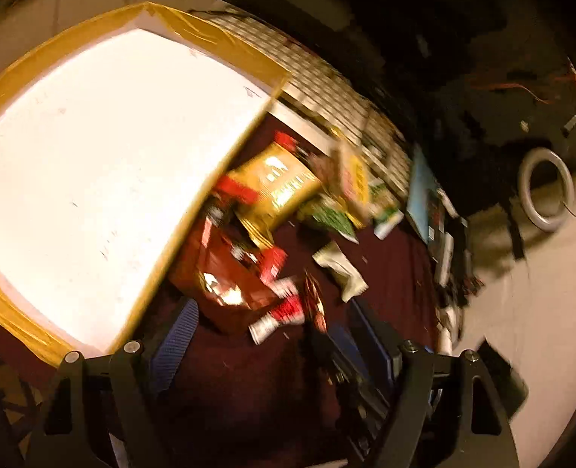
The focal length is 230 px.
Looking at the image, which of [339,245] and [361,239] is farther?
[361,239]

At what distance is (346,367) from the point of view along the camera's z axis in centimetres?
13.5

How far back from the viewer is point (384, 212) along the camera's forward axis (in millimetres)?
280

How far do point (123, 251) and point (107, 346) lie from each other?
6.1 centimetres

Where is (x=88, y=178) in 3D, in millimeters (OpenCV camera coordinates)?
(-135, -39, 111)

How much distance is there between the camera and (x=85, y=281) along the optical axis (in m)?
0.097

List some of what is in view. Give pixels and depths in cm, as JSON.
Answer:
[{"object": "crumpled red bag", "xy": [230, 284], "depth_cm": 12.2}, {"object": "shallow gold-edged box", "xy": [94, 158], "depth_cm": 11.7}]

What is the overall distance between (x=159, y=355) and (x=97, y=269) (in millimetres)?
82

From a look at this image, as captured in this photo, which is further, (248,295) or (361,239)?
(361,239)

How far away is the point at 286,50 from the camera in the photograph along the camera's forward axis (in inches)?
10.22

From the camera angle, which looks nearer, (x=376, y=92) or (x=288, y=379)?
(x=288, y=379)

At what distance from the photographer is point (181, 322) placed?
8.9cm

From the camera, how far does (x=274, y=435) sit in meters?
0.129

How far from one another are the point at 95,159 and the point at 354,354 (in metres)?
0.243

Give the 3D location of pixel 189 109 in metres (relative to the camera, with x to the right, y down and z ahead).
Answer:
(-0.088, -0.113, 0.176)

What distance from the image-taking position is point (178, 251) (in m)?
0.123

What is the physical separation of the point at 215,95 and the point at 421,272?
36.6cm

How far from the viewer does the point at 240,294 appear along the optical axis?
123 millimetres
